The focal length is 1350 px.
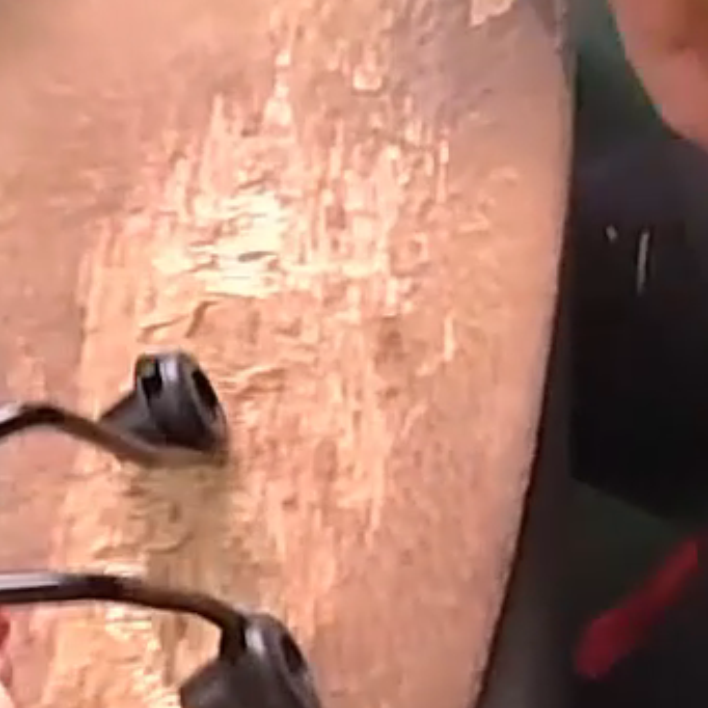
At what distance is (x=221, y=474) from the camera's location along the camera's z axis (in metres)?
0.409

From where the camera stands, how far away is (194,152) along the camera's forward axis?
438 mm

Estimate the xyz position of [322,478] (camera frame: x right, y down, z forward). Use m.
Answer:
(-0.009, 0.038, 0.404)

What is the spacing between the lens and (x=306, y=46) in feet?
1.460

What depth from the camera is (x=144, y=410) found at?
0.390 meters

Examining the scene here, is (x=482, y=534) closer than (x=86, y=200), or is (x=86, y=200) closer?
(x=482, y=534)

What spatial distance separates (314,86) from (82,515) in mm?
155

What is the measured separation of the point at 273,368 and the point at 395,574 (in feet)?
0.243

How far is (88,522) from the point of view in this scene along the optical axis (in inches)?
16.08

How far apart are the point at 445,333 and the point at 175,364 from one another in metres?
0.083

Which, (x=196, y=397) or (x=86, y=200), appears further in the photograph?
(x=86, y=200)

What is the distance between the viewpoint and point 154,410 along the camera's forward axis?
1.265 ft

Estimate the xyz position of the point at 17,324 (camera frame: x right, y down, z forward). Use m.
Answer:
(-0.105, -0.009, 0.428)

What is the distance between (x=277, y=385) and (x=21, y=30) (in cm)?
15.0

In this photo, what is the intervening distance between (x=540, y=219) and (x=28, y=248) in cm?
16.2

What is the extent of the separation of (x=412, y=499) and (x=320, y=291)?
0.236ft

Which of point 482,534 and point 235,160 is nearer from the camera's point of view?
point 482,534

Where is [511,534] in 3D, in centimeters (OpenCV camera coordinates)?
(4.7, 5.3, 39.4)

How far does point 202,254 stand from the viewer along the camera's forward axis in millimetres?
429

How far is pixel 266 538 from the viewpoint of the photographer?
40.1 centimetres

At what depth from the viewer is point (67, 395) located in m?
0.417
